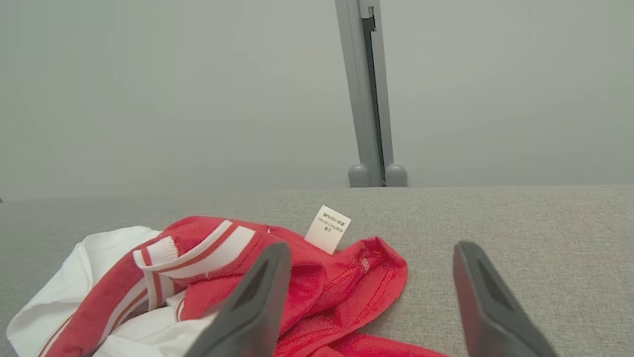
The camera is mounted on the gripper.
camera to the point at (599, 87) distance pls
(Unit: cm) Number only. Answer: 57.9
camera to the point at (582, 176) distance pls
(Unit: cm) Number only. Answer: 64.8
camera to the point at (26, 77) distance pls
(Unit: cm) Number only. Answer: 89.3
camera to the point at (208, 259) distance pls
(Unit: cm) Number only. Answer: 22.3
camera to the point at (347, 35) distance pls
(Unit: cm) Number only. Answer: 67.1
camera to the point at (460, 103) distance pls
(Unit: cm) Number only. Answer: 65.9
